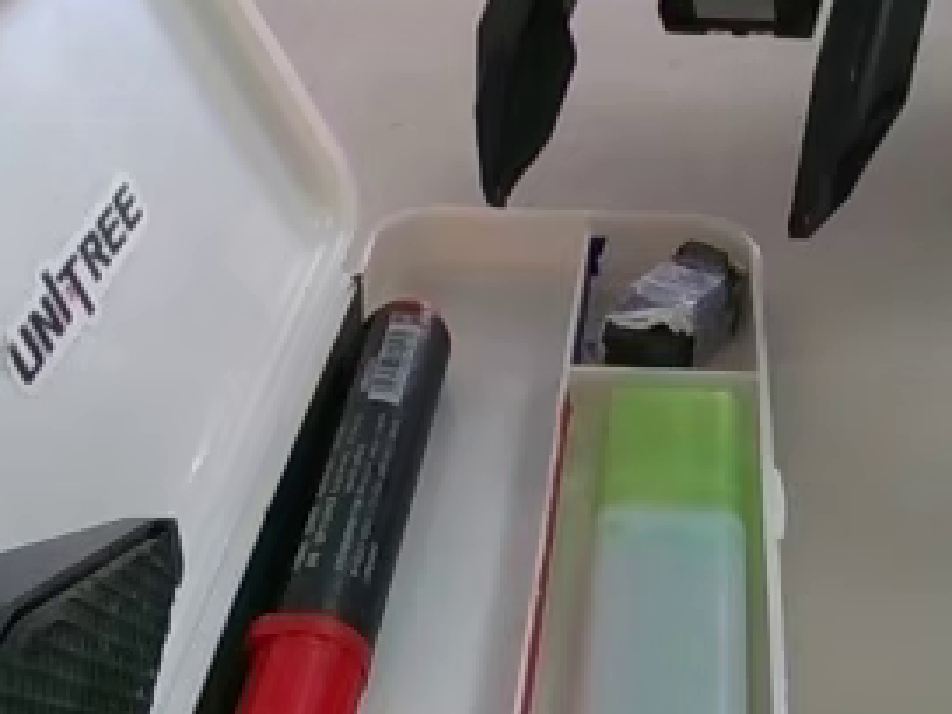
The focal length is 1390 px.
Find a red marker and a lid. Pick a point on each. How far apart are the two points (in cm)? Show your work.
Red marker: pixel (313, 642), depth: about 20.9 cm
Lid: pixel (8, 292), depth: about 19.2 cm
Offset across the image: about 6.4 cm
Depth offset = 20.9 - 19.2 = 1.7 cm
Straight-line distance = sqrt(offset across the image^2 + depth offset^2) = sqrt(6.4^2 + 1.7^2) = 6.6 cm
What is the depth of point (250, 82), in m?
0.270
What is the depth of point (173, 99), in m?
0.246
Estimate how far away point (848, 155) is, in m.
0.267
